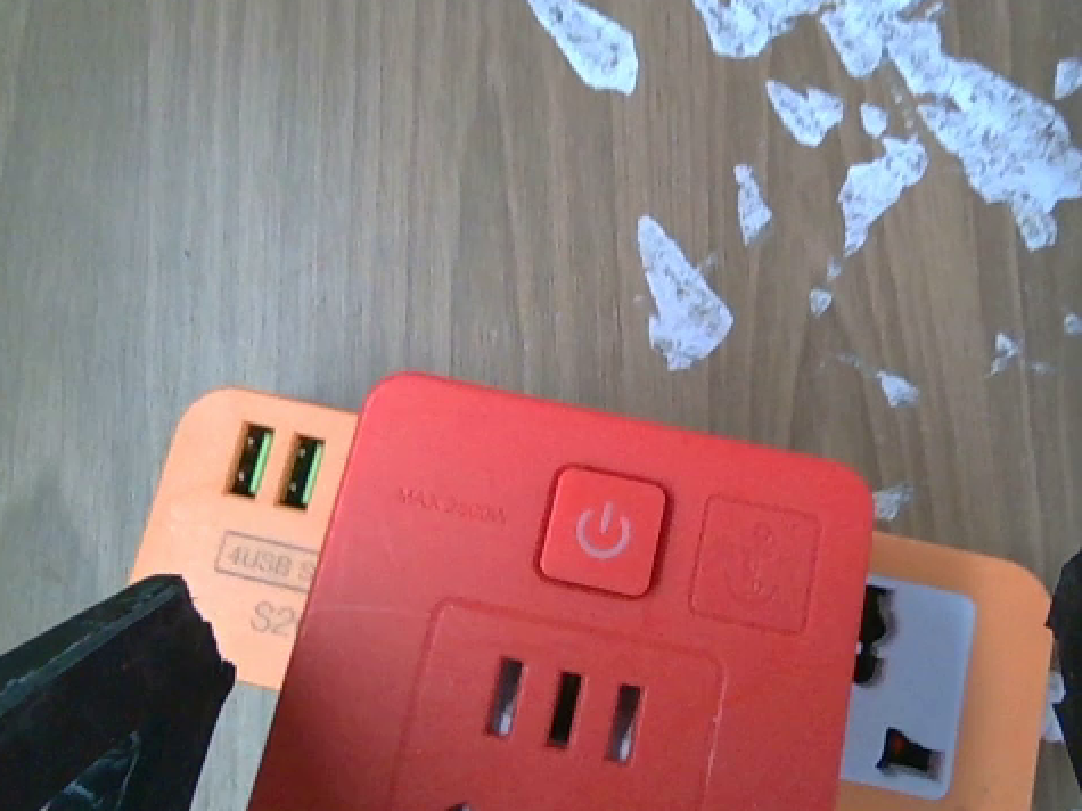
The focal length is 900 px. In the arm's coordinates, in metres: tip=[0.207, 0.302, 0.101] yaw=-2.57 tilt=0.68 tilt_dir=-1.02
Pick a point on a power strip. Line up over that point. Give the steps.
Power strip: at (194, 495)
Spot straight below the gripper: (634, 622)
Error right in the picture: about -0.075 m
Error up in the picture: about 0.015 m
Picture right, in the arm's axes = (cos(yaw), sin(yaw)) = (cos(-2.57), sin(-2.57)) = (-0.841, -0.541)
Picture up, in the arm's axes = (-sin(yaw), cos(yaw)) = (0.541, -0.841)
Move = error right * picture right + error up * picture up = -0.075 * (-0.841, -0.541) + 0.015 * (0.541, -0.841) = (0.071, 0.028) m
Goal = tip + move = (0.207, 0.302) + (0.071, 0.028) = (0.278, 0.330) m
Distance to move = sqrt(0.071^2 + 0.028^2) = 0.076 m
Already lined up (within 0.02 m)? 0.076 >= 0.02, so no
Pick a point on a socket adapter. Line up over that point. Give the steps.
Socket adapter: at (579, 677)
Spot straight below the gripper: (634, 622)
Error right in the picture: about -0.005 m
Error up in the picture: about -0.005 m
Picture right, in the arm's axes = (cos(yaw), sin(yaw)) = (cos(-2.57), sin(-2.57)) = (-0.841, -0.541)
Picture up, in the arm's axes = (-sin(yaw), cos(yaw)) = (0.541, -0.841)
Move = error right * picture right + error up * picture up = -0.005 * (-0.841, -0.541) + (-0.005) * (0.541, -0.841) = (0.001, 0.007) m
Goal = tip + move = (0.207, 0.302) + (0.001, 0.007) = (0.208, 0.309) m
Distance to move = sqrt(0.001^2 + 0.007^2) = 0.007 m
Already lined up (within 0.02 m)? 0.007 < 0.02, so yes
